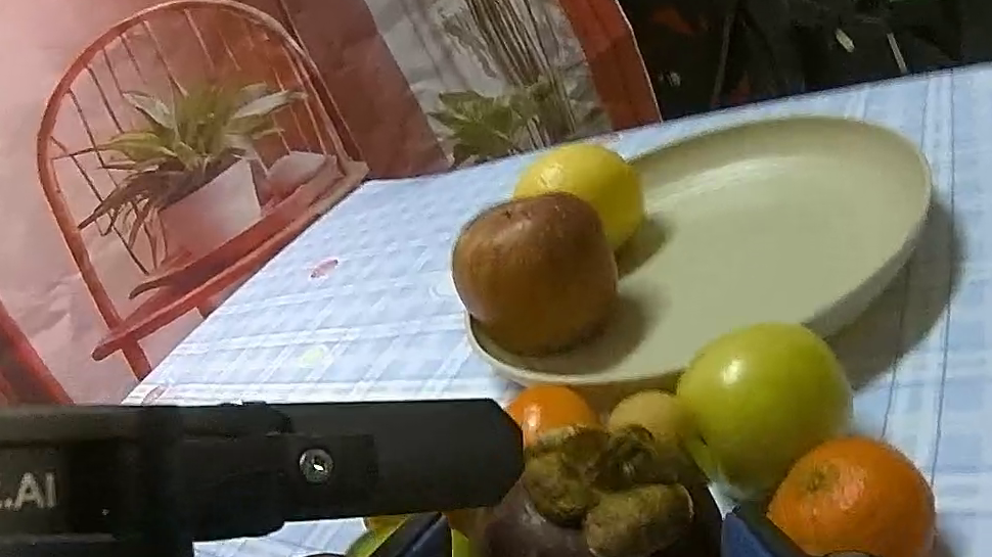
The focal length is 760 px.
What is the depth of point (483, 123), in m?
1.103
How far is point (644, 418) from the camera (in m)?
0.212
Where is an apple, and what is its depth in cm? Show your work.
Position in the image: (536, 277)
Endpoints: (461, 300), (612, 250)
Apparent span = sqrt((612 - 461)^2 + (300 - 250)^2) = 159 px
Actual span ≈ 5.9 cm
Distance from the camera = focal length * actual span / apparent span = 760 * 5.9 / 159 = 28.2 cm
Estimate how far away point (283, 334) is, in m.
0.464
